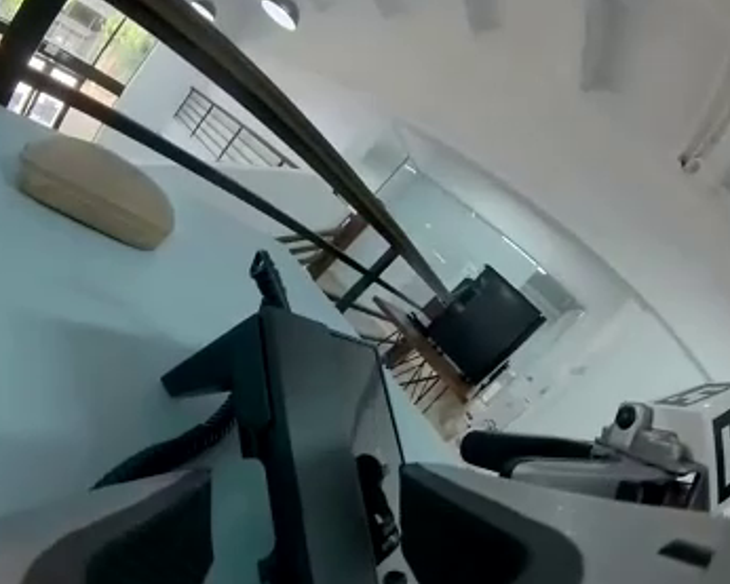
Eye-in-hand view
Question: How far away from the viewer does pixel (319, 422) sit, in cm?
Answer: 13.3 cm from the camera.

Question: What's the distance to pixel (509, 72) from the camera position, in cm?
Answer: It's 321.1 cm away.

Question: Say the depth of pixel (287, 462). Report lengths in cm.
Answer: Somewhere near 10.9 cm.

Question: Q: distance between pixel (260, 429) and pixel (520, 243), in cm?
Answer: Approximately 515.6 cm.

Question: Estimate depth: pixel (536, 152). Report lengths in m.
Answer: 2.961 m, roughly.

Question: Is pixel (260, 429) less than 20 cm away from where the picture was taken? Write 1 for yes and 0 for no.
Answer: 1

